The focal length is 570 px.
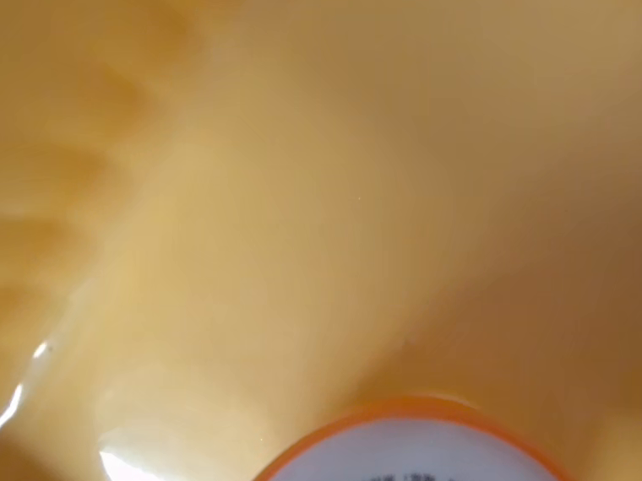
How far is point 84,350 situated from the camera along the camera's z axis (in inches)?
5.58

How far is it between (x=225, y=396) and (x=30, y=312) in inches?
1.80

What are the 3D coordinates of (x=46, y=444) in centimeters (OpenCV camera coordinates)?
(-6.4, 4.6, 14.4)

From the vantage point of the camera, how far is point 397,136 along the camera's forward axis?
128mm

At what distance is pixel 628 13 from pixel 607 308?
0.197ft

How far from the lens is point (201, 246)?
0.446ft

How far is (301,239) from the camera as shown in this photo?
0.132 metres

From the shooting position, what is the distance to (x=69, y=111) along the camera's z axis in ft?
0.401

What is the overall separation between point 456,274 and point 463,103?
35 mm

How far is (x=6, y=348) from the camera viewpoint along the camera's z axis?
138 mm

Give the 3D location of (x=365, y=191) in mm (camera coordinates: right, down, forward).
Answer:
(11, -10, 129)

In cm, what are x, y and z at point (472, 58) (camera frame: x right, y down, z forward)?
(3.4, -3.7, 12.5)

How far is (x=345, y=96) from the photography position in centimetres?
13.0

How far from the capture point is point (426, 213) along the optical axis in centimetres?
12.7

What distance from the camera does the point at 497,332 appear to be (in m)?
0.126

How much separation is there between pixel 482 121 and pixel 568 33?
25 millimetres

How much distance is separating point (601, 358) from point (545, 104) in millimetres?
55

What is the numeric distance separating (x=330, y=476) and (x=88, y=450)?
7.3 cm
